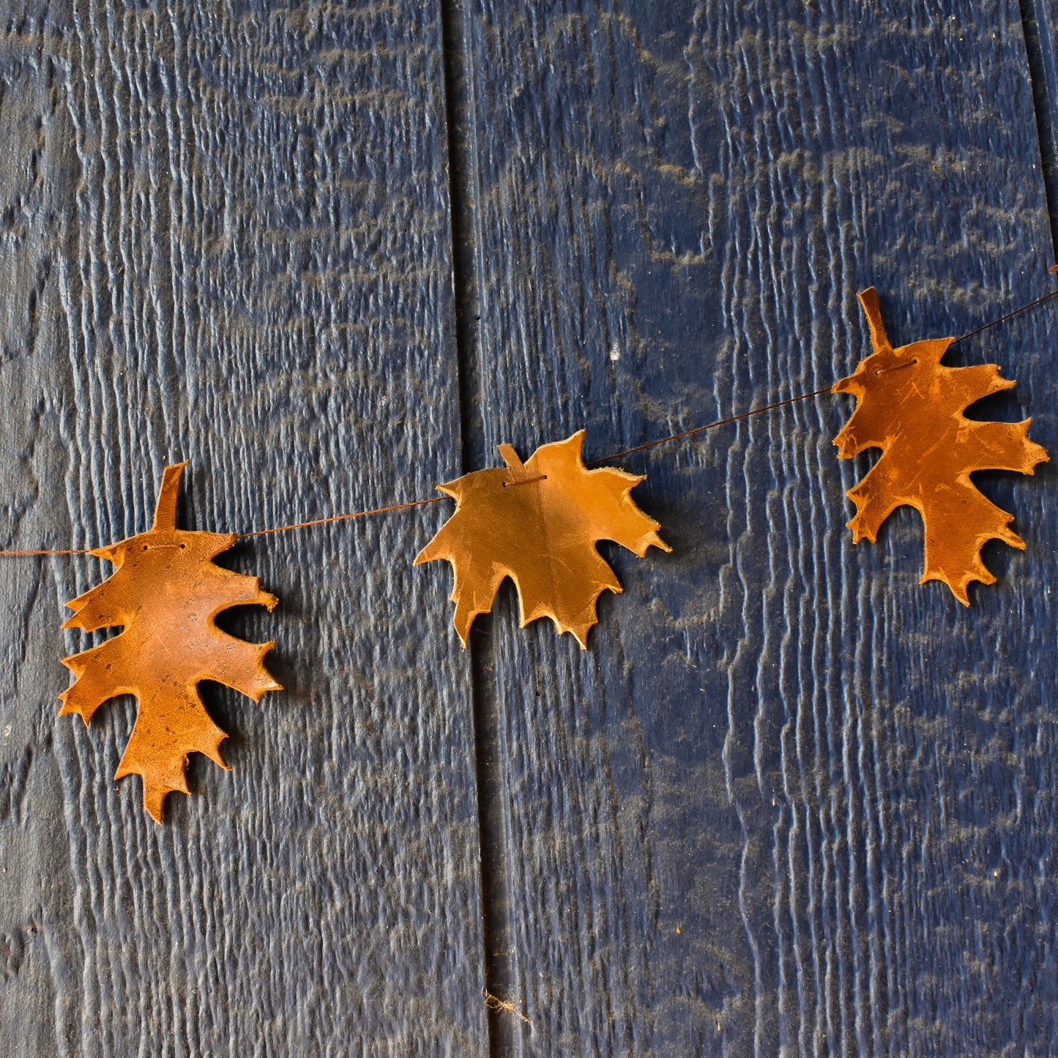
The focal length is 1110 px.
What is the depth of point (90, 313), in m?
0.351
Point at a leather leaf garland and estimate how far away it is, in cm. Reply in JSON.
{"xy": [165, 644], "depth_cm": 32.6}
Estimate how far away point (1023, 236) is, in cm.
34.5
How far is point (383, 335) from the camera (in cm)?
34.6
